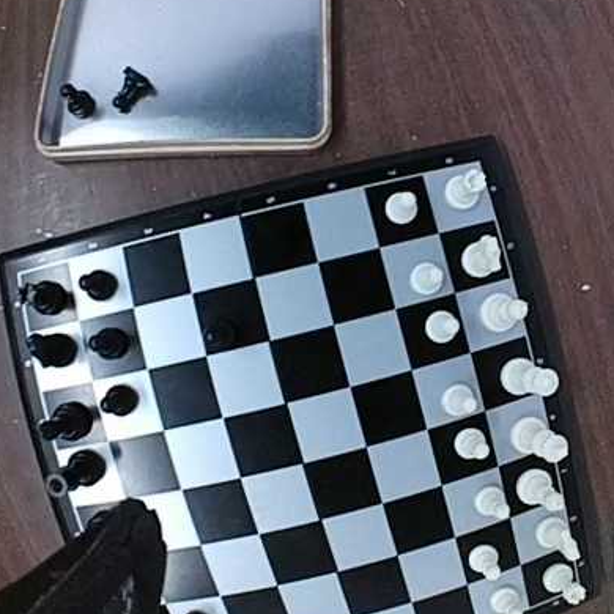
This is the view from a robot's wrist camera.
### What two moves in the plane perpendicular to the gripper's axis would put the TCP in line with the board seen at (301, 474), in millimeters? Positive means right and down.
(-40, 113)

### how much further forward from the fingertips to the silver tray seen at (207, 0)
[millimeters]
264

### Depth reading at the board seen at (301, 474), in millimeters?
246

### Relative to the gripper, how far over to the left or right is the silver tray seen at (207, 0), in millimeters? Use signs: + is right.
-107

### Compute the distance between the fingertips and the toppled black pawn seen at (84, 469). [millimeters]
204

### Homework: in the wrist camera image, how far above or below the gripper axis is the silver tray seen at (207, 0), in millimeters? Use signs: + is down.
-109

